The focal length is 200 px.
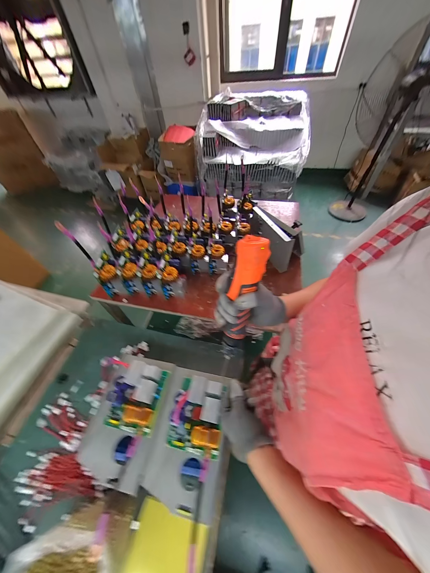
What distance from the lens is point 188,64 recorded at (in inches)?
76.95

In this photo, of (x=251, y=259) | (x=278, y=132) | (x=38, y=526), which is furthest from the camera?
(x=278, y=132)

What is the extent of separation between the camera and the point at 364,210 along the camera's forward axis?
217.0 cm

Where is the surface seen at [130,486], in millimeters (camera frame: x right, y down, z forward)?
(-181, 430, 421)

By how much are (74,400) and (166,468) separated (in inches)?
14.90

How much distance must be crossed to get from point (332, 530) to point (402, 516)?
17.1cm

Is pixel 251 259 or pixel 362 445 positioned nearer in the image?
pixel 362 445

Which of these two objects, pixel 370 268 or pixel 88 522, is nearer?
pixel 370 268

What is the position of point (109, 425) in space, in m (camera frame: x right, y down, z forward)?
(-0.256, 0.338, 0.477)

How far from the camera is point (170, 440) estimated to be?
456 millimetres

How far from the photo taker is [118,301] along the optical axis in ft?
2.477

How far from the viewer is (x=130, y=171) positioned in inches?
87.12

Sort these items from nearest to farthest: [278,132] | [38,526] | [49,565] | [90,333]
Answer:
[49,565] < [38,526] < [90,333] < [278,132]

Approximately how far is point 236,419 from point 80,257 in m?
2.419

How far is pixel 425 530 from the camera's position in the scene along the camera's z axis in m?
0.129

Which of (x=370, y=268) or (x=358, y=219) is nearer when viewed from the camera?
(x=370, y=268)

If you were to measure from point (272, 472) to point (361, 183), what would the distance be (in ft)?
9.306

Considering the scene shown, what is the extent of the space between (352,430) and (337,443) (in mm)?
20

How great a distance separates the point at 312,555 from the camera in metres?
0.236

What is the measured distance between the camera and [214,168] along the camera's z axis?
2.009 meters

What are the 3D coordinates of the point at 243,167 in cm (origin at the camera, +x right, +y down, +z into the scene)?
(27.9, -117.8, 193.5)

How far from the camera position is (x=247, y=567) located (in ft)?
2.748

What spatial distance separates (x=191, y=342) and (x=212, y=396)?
10.61 inches
